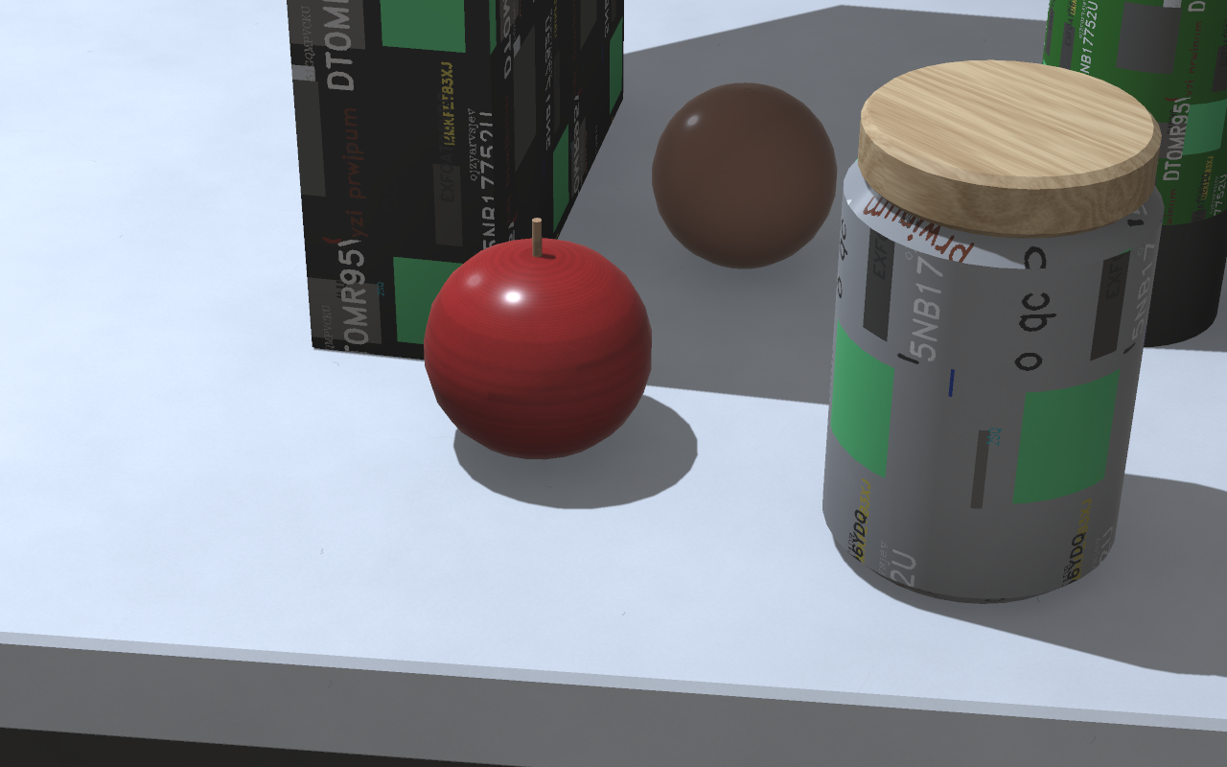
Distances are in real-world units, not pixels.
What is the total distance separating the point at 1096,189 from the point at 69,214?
1.201 ft

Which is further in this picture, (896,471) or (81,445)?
(81,445)

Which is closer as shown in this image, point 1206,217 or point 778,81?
point 1206,217

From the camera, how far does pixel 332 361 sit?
2.104 feet

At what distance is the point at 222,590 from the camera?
54.7cm

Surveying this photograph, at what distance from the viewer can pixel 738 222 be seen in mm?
659

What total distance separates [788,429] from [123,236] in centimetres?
23.3

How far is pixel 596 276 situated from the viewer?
576 mm

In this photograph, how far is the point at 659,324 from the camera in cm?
66.1

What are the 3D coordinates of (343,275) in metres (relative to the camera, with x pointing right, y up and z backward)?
(-0.077, 0.031, -0.632)

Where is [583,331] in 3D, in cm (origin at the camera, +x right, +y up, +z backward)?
(-0.8, 1.3, -56.6)

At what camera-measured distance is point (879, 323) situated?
51.3 cm

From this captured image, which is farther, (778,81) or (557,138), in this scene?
(778,81)

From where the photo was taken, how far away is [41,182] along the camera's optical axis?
0.740 m

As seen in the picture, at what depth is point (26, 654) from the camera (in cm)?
53.3

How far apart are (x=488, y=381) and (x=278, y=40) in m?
0.321

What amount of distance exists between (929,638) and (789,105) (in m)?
0.197

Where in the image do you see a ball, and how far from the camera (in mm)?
[744, 175], 654 mm
